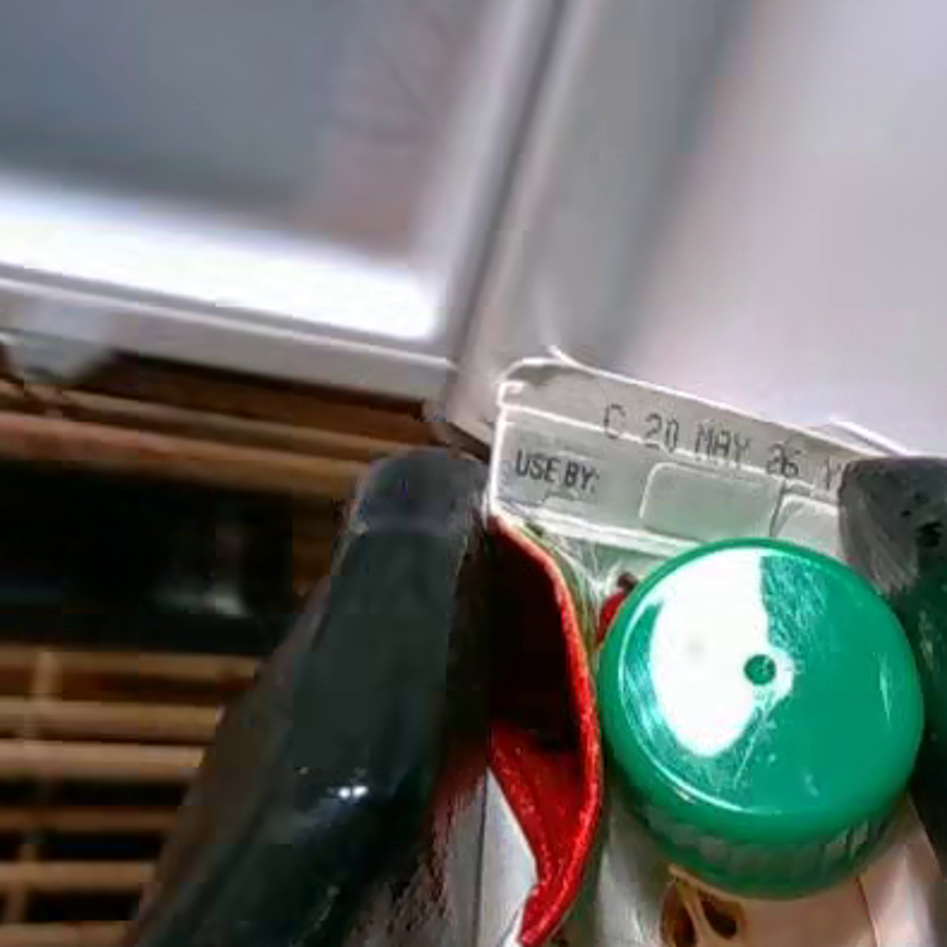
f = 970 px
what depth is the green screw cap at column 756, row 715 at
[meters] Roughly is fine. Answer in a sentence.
In camera coordinates, the green screw cap at column 756, row 715 has a depth of 0.08 meters.

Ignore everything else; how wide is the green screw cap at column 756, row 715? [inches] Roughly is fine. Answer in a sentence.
The green screw cap at column 756, row 715 has a width of 1 inch.

